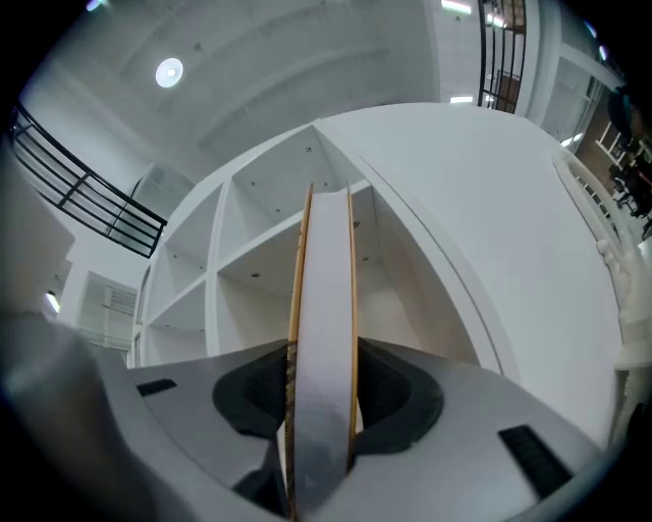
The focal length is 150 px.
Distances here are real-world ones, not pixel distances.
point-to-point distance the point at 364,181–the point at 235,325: 10.7 in
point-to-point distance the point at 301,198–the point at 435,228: 18.1 in
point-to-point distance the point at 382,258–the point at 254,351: 12.1 in
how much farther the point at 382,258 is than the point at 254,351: 10.1 in
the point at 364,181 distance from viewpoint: 7.0 in
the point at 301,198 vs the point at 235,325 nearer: The point at 235,325
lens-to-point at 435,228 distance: 4.9 in
